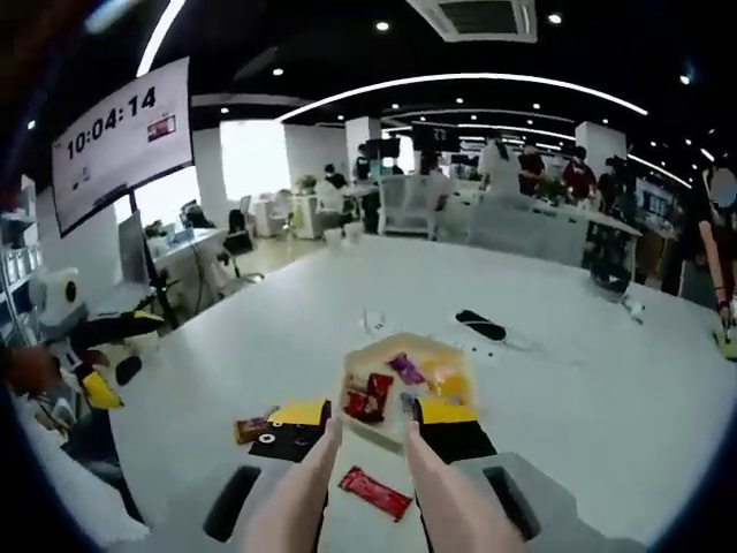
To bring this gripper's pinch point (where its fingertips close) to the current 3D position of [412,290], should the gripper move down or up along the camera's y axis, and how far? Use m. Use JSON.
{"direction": "up", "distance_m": 0.041}

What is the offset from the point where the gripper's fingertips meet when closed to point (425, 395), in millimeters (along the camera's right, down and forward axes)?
(63, 102, 190)

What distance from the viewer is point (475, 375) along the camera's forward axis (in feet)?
1.183

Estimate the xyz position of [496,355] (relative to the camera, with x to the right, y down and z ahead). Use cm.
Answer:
(22.6, 12.8, 39.2)

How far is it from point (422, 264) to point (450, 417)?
28.51 inches

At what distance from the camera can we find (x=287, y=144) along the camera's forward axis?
486.4cm

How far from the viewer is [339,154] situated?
619.1 cm

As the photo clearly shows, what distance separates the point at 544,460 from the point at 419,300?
450 millimetres

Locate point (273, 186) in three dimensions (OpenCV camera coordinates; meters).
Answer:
(-2.275, -2.270, 4.915)

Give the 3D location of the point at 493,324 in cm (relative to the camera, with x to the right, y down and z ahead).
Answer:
(24.4, 7.9, 44.8)

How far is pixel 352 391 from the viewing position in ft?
1.085

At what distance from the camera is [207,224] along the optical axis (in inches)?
137.10

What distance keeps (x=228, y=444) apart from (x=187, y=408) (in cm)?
13.0

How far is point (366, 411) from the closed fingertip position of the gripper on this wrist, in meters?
0.210

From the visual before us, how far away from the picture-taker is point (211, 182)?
3.710 meters

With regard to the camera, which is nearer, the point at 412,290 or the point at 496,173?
the point at 412,290

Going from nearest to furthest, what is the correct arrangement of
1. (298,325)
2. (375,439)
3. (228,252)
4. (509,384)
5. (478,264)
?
(375,439), (509,384), (298,325), (478,264), (228,252)

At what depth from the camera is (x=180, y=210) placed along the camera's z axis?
326.1 centimetres

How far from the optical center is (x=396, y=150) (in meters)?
3.359

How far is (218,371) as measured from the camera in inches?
15.39

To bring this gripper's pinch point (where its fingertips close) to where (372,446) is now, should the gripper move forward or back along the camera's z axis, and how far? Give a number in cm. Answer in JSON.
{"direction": "forward", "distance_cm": 14.0}

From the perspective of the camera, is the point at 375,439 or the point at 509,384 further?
the point at 509,384

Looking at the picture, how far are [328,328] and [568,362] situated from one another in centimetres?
49.9

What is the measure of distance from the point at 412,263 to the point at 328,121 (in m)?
6.514

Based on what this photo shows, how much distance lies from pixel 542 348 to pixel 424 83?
4.992m

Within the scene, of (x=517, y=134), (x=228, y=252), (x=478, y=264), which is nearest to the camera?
(x=478, y=264)

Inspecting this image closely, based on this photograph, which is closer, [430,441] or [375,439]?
[430,441]
